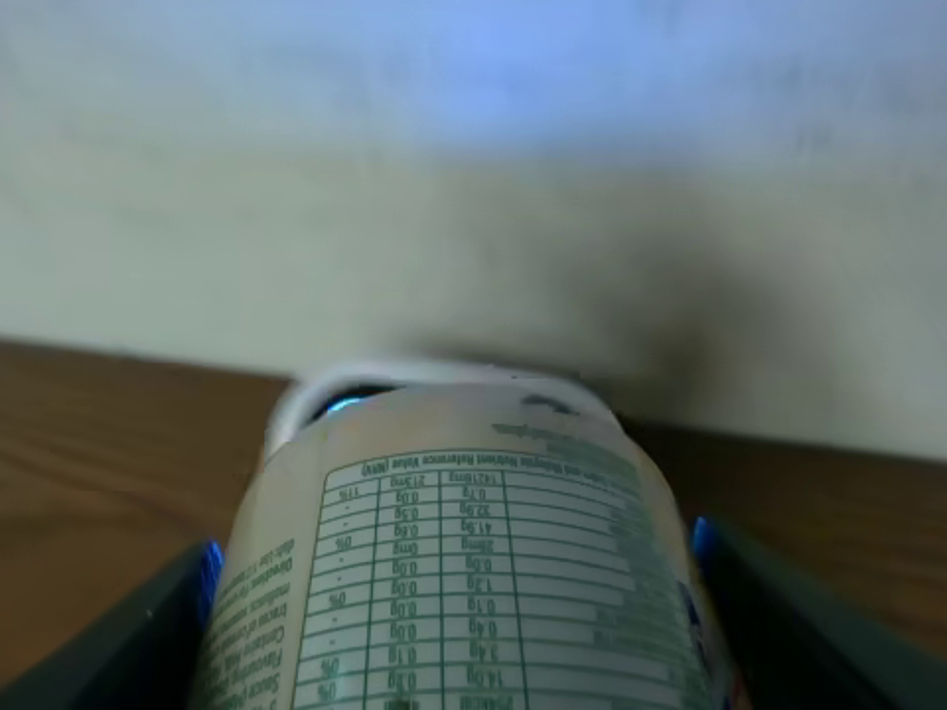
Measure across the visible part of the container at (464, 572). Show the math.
True size: about 6.1 cm
Edge pixels: (231, 534), (683, 534)
Size in pixels = 683 - 231 = 452 px
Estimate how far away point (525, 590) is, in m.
0.065
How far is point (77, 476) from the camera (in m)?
0.247
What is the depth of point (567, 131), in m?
0.139
